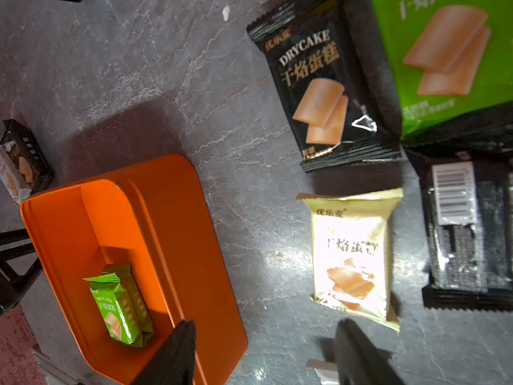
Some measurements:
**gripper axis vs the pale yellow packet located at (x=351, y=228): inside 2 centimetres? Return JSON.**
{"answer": false}

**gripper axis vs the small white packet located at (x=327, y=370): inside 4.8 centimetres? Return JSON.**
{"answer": false}

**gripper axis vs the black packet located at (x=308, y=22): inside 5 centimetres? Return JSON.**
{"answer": false}

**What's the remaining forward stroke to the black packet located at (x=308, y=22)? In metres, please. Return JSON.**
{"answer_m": 0.086}

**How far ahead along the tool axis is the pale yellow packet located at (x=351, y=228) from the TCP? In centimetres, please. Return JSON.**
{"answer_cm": 6.2}

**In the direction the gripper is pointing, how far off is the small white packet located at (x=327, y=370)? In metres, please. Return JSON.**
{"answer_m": 0.052}

